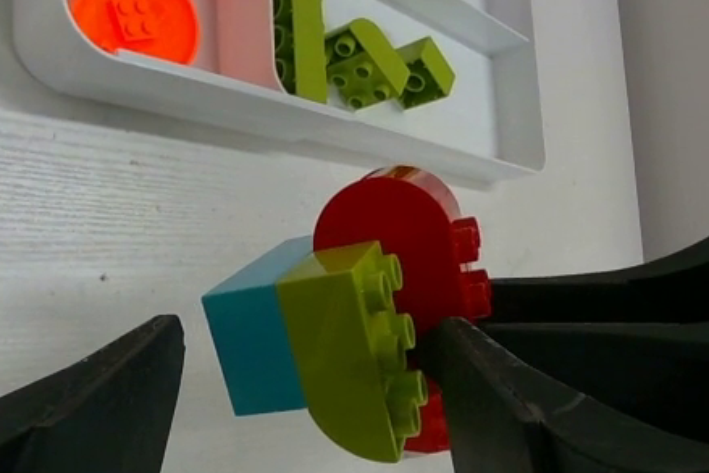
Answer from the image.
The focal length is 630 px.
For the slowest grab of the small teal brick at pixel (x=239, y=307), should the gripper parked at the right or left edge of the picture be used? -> Right
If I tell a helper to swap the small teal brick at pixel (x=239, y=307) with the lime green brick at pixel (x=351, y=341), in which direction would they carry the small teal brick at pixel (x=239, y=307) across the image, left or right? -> Right
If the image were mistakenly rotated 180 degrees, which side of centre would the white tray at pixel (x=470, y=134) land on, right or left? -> Left
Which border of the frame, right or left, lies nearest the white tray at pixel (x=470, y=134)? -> Right
